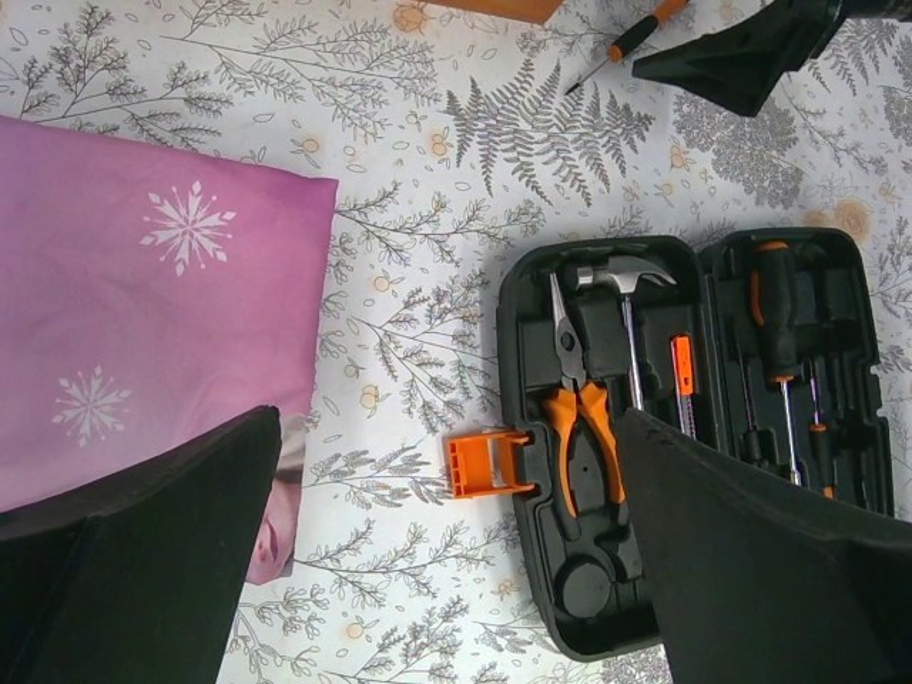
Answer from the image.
jaw tips to the purple cloth at pixel (163,270) forward along the gripper's pointing direction - 11.2 cm
the hammer at pixel (622,274) approach depth from the fingertips - 18.3 cm
the tool case at pixel (584,569) approach depth from the fingertips - 3.2 cm
the purple cloth at pixel (163,270) sideways distance from gripper - left by 13.4 cm
